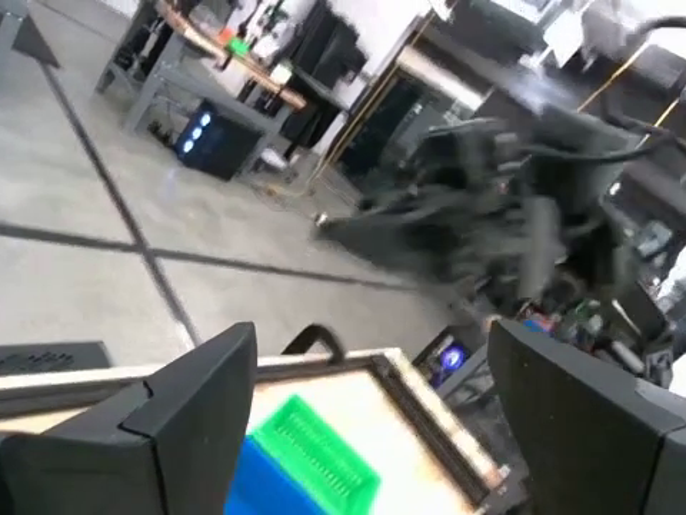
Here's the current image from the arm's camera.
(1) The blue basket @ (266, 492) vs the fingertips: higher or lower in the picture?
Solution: lower
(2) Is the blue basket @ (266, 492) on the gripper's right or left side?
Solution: left
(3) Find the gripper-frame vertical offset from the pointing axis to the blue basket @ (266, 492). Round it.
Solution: down 0.32 metres
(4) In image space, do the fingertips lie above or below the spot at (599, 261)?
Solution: below
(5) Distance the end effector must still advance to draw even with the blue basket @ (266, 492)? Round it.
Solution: 0.26 metres
